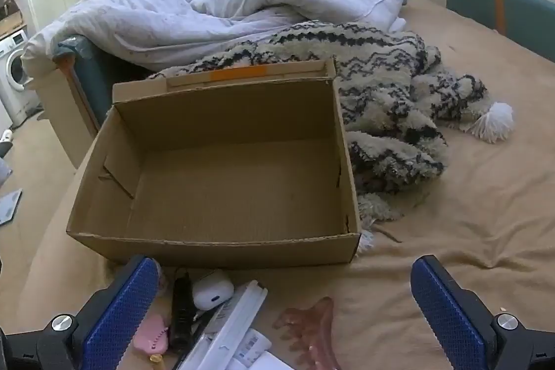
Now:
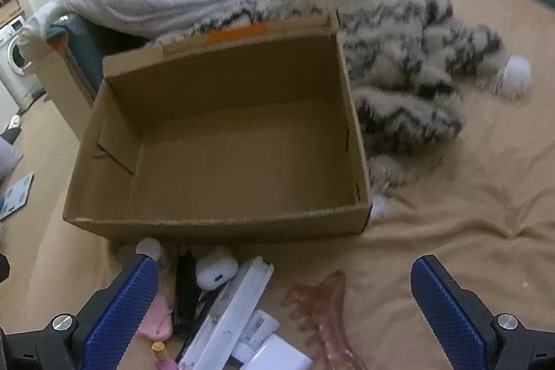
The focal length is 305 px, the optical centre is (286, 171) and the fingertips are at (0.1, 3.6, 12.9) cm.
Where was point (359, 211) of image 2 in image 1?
[349, 238]
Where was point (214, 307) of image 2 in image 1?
[209, 326]
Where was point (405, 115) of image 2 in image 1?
[393, 157]
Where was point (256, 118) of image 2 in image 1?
[254, 154]
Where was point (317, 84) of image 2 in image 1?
[312, 126]
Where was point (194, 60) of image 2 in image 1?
[197, 95]
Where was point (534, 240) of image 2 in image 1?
[512, 269]
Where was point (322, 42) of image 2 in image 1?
[319, 87]
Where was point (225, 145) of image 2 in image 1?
[223, 177]
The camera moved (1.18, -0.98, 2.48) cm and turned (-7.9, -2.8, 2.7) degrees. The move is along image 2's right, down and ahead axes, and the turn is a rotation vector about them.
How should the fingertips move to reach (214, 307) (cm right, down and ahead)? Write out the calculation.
Same point in image 1: (209, 326)
Lens distortion: too large to triangulate
Estimated depth: about 24.1 cm
Right of the camera: about -6.3 cm
Down from the camera: about 11.8 cm
Offset = (right, down, depth) - fingertips = (-6.3, 11.8, 24.1) - (0.1, 3.6, 12.9) = (-6.4, 8.2, 11.2) cm
Between the fingers? no
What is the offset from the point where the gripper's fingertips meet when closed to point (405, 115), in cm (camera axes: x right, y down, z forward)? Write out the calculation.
Same point in image 1: (393, 157)
Lens distortion: small
Without the rotation = (393, 157) rotated by (7.9, 2.8, -2.7) degrees = (410, 108)
Parallax in y = 108 - 115 = -7 px, too small to triangulate
Estimated depth: about 29.8 cm
Right of the camera: about 12.4 cm
Down from the camera: about -5.9 cm
Offset = (right, down, depth) - fingertips = (12.4, -5.9, 29.8) - (0.1, 3.6, 12.9) = (12.3, -9.5, 16.9) cm
Between the fingers? no
